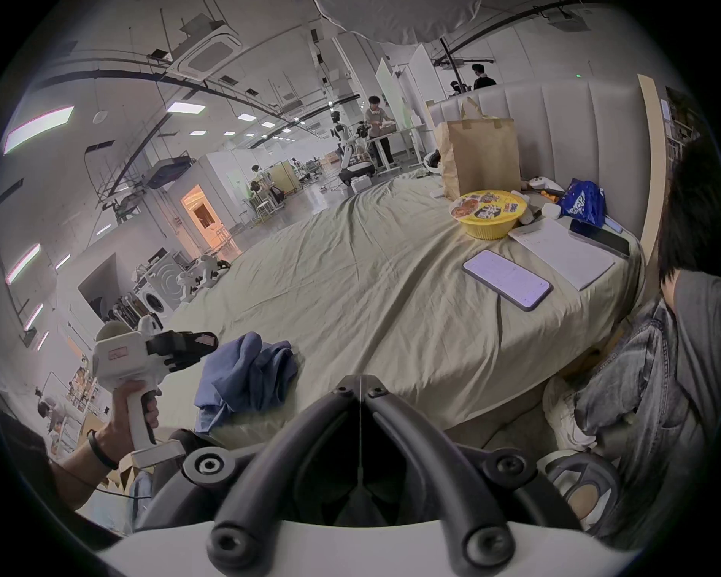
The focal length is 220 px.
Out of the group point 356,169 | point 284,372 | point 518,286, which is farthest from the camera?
point 356,169

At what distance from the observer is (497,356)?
0.245 m

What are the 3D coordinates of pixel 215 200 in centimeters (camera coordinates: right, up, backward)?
(-497.8, 302.5, -598.4)

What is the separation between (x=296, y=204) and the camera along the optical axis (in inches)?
200.13

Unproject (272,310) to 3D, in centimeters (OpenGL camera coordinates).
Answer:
(-23.6, -5.9, -54.5)

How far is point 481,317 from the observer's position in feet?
0.953

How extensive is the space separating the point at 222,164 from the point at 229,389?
8366mm

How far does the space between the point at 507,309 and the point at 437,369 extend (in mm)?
143

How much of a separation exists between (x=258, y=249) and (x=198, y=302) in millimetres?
453

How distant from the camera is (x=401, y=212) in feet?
2.303

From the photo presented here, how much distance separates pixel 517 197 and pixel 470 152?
0.581ft

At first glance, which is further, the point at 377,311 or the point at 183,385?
the point at 183,385

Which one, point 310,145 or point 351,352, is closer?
point 351,352

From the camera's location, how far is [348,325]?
1.303 ft

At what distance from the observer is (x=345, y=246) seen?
0.665 meters

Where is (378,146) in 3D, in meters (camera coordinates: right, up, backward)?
(0.367, 2.926, -3.849)

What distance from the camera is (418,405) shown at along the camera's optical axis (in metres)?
0.263

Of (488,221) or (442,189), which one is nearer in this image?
(488,221)

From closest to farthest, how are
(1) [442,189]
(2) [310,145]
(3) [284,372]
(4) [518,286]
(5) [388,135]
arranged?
(4) [518,286]
(3) [284,372]
(1) [442,189]
(5) [388,135]
(2) [310,145]

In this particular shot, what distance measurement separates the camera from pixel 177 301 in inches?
86.30

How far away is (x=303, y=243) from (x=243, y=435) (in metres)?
0.709

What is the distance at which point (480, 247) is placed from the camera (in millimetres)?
412

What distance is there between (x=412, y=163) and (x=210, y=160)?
646.1cm
